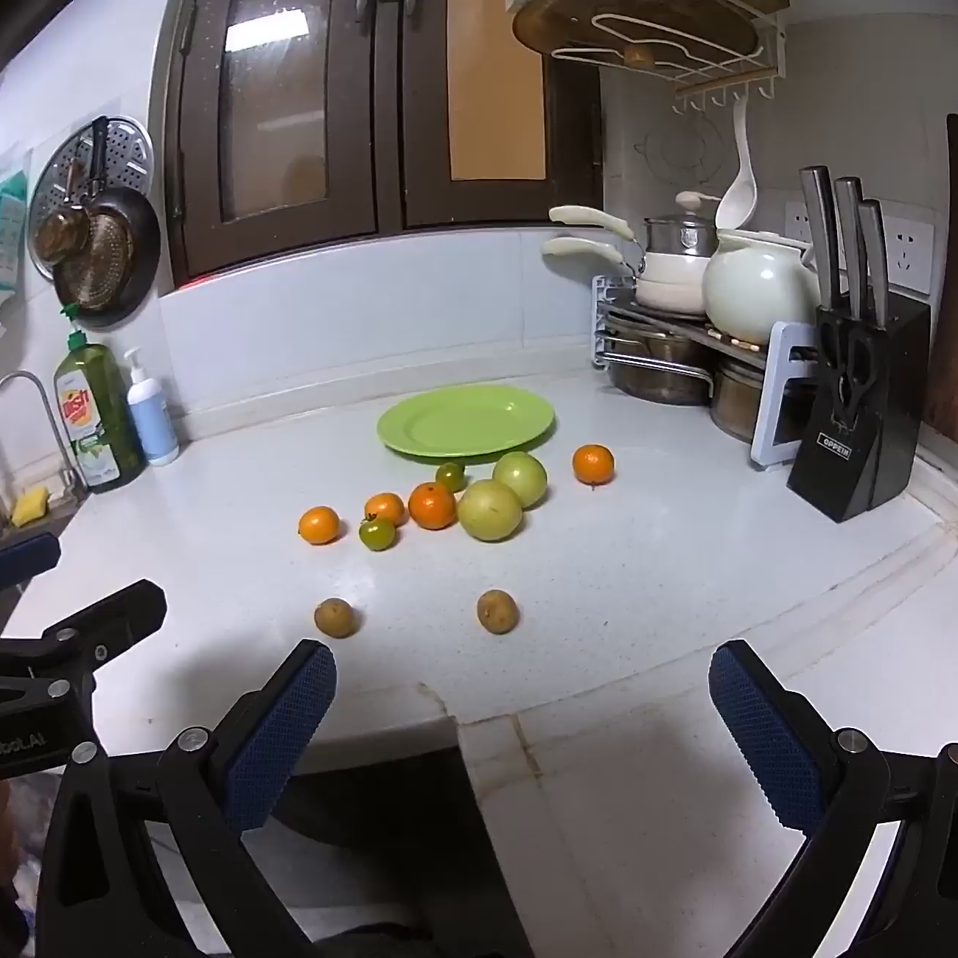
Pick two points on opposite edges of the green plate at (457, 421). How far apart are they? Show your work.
True size ≈ 22.0 cm
Edge pixels: (377, 431), (553, 410)
Apparent size = sqrt((553 - 377)^2 + (431 - 410)^2) = 177 px
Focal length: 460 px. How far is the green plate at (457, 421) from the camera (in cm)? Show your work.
Depth = focal length * true size / apparent size = 460 * 22.0 / 177 = 57.2 cm
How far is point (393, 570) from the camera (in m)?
0.347
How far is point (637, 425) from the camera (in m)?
0.573
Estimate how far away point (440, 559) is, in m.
0.359
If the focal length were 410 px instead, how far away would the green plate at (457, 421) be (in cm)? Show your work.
Depth = focal length * true size / apparent size = 410 * 22.0 / 177 = 51.0 cm
